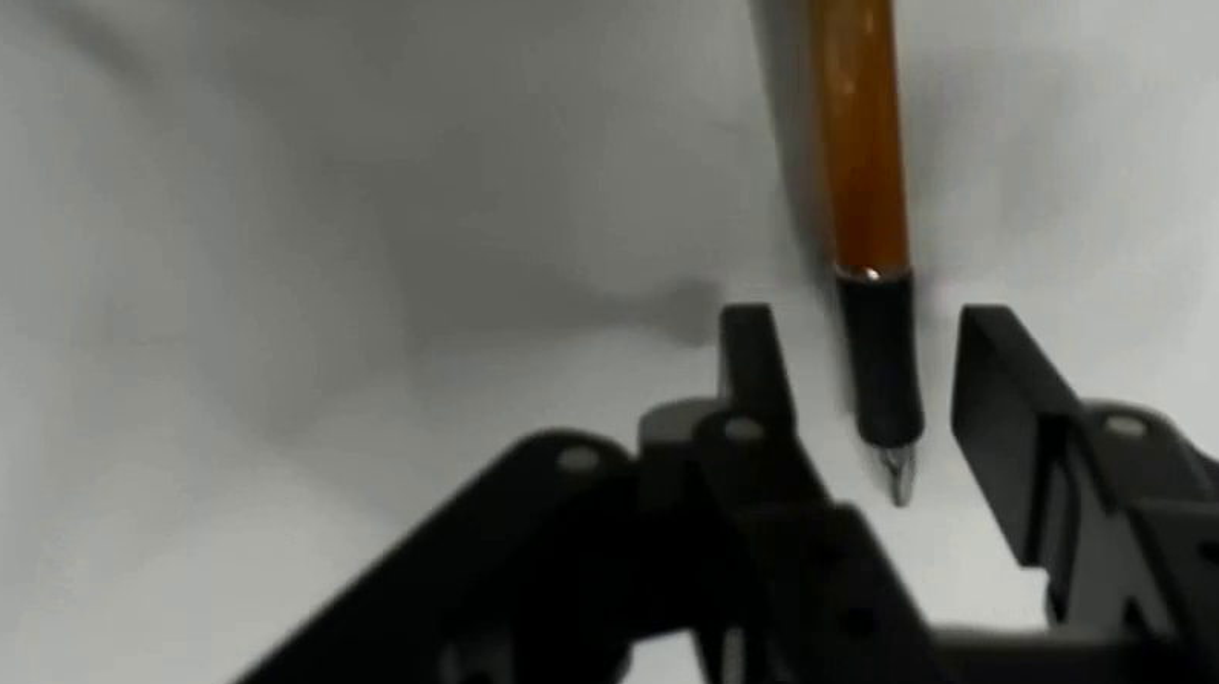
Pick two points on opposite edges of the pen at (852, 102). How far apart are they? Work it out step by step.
Physical span ~ 1.2 cm
Endpoints: (814, 105), (898, 100)
Span in pixels = sqrt((898 - 814)**2 + (105 - 100)**2) = 84 px
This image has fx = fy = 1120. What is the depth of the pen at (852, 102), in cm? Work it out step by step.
Depth = focal length * physical span / span in pixels = 1120 * 1.2 / 84 = 16.0 cm
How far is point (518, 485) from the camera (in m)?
0.12
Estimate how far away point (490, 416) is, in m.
0.19
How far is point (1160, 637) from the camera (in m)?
0.09
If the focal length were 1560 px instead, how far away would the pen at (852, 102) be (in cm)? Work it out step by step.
Depth = focal length * physical span / span in pixels = 1560 * 1.2 / 84 = 22.3 cm
